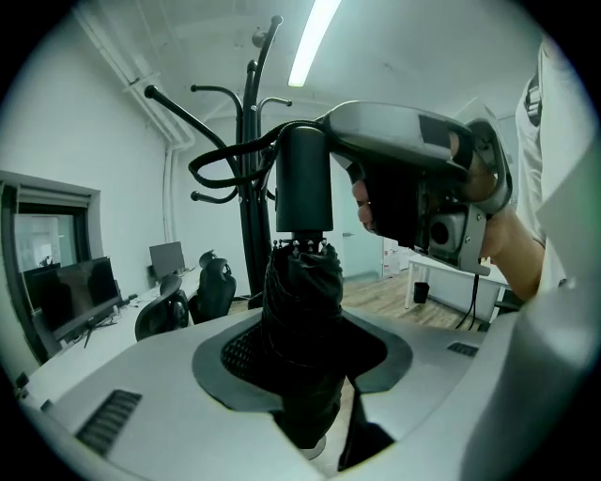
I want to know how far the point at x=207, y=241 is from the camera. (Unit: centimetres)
216.1 cm.
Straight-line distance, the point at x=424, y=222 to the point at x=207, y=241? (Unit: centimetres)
267.5 cm.
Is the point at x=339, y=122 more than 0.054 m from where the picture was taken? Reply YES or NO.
YES.
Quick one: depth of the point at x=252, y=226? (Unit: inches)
10.0 in.
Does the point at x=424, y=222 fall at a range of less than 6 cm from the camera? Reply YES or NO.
NO.
